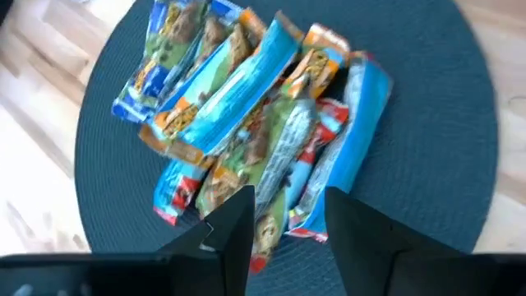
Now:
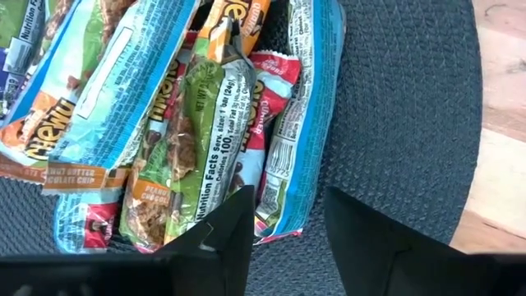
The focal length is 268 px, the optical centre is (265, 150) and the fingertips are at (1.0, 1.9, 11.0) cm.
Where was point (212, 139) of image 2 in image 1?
[278, 144]
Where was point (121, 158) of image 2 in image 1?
[214, 149]
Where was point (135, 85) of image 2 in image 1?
[237, 105]
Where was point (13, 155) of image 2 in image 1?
[156, 131]
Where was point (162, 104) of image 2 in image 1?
[250, 120]
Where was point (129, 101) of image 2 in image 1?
[231, 113]
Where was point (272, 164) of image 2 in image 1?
[314, 176]
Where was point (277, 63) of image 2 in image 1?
[333, 108]
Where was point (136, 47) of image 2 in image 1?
[244, 82]
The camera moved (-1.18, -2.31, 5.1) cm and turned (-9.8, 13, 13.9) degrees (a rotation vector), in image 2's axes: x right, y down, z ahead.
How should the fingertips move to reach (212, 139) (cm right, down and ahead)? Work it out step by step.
Same point in image 1: (278, 144)
Lens distortion: small
With the camera's turn undone = (278, 144) rotated by (9.8, -13, -13.9) degrees = (209, 102)
Disparity in y = 102 - 139 = -37 px
Pixels from centre = 102 - 150 = -48 px
Depth = (focal length · move down - pixels from centre · move ahead) / disparity = (268 · (-2.31) - (-48) · 5.1) / (-37) = (-619.08 - (-244.8)) / (-37) = -374.28 / (-37) = 10.1 cm
Right of the camera = (x - centre x) · depth / focal length = (212 - 265) · 10.1 / 268 = -2.0 cm
Down from the camera = (y - centre y) · depth / focal length = (139 - 150) · 10.1 / 268 = -0.4 cm
From the fingertips = (right, down, depth) - fingertips = (-2.0, -0.4, 10.1) - (1.0, 1.9, 11.0) = (-3.0, -2.3, -0.9) cm
Between the fingers? no
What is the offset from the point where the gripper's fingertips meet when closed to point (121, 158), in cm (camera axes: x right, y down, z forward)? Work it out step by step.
Same point in image 1: (214, 149)
Lens distortion: small
With the camera's turn undone = (214, 149) rotated by (9.8, -13, -13.9) degrees = (142, 122)
Disparity in y = 122 - 158 = -36 px
Pixels from centre = 122 - 150 = -28 px
Depth = (focal length · move down - pixels from centre · move ahead) / disparity = (268 · (-2.31) - (-28) · 5.1) / (-36) = (-619.08 - (-142.8)) / (-36) = -476.28 / (-36) = 13.2 cm
Right of the camera = (x - centre x) · depth / focal length = (121 - 265) · 13.2 / 268 = -7.1 cm
Down from the camera = (y - centre y) · depth / focal length = (158 - 150) · 13.2 / 268 = 0.4 cm
From the fingertips = (right, down, depth) - fingertips = (-7.1, 0.4, 13.2) - (1.0, 1.9, 11.0) = (-8.1, -1.5, 2.2) cm
Between the fingers? no
